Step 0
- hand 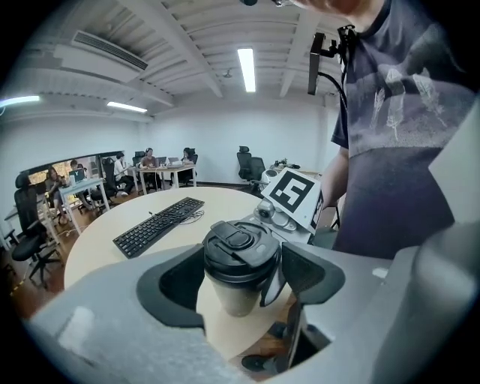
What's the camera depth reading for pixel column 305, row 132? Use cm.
262.2 centimeters.
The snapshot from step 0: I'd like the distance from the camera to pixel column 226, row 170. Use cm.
317.1 centimeters.
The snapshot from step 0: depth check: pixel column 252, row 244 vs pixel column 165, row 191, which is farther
Pixel column 165, row 191.
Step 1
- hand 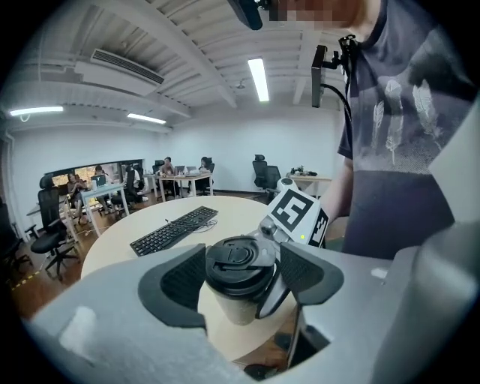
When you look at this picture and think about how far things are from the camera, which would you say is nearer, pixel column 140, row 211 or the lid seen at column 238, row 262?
The lid seen at column 238, row 262.
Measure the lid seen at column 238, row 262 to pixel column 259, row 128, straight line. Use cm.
323.6 centimeters.
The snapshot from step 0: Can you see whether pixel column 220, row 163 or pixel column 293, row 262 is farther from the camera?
Pixel column 220, row 163.
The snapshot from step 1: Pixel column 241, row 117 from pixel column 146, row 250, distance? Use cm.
340.1 centimeters.
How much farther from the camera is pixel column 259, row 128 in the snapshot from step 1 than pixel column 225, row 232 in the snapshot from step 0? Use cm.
269.1 centimeters.
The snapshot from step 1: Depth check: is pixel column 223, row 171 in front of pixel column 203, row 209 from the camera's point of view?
No.
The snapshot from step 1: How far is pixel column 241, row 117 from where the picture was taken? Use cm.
285.0 centimeters.
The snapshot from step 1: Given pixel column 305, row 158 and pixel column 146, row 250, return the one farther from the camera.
Pixel column 305, row 158.
